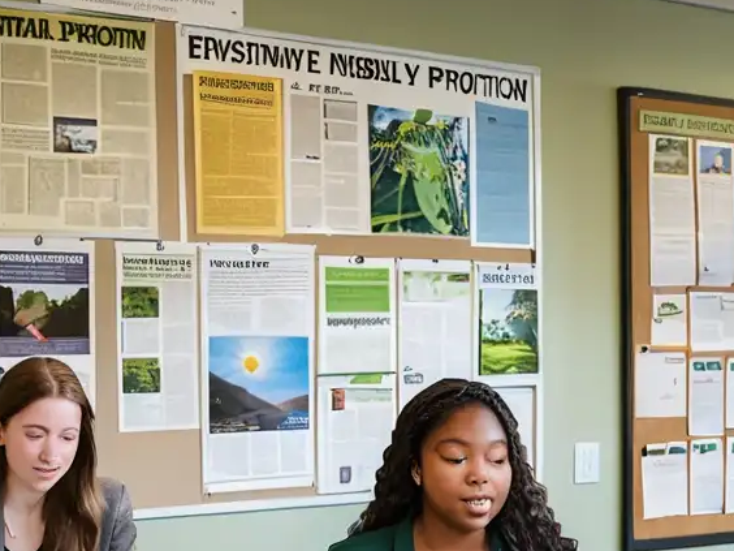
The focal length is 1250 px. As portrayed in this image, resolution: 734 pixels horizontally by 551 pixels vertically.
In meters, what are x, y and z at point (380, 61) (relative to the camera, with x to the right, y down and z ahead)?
(0.04, -0.64, 3.80)

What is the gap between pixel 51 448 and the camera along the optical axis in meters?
2.61

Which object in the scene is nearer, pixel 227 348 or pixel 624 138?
pixel 227 348

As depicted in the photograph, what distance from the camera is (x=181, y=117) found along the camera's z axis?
3.47 metres

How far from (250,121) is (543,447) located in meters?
1.39

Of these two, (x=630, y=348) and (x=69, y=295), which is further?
(x=630, y=348)

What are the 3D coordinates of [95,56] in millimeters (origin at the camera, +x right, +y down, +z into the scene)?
(-715, -574, 3375)

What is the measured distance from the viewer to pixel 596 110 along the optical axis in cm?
418

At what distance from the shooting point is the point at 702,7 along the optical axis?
4.41 m

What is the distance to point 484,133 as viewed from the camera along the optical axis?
3942mm

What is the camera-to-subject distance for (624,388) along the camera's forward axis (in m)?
4.15

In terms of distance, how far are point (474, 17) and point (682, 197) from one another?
971mm

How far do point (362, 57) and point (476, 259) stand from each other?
27.8 inches

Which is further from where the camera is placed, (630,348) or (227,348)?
(630,348)

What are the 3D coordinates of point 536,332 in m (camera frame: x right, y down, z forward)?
(0.54, 0.18, 4.00)

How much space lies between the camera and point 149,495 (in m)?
3.36

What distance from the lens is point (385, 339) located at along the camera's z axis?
3.74 m

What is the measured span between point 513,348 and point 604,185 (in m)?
0.66

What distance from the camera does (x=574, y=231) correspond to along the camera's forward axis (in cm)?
411

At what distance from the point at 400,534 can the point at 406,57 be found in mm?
2129

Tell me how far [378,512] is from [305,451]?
1.52 m
